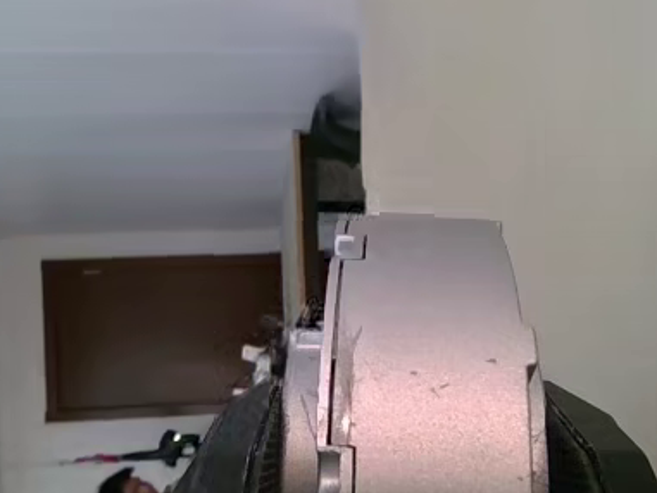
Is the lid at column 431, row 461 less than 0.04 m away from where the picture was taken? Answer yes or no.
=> No
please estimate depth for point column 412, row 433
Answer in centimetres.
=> About 7.8 cm
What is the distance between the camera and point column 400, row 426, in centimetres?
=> About 7.9 cm
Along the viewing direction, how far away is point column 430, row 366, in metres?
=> About 0.083 m
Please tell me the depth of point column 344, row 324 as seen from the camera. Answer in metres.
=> About 0.088 m
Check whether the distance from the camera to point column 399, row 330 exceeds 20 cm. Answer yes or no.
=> No
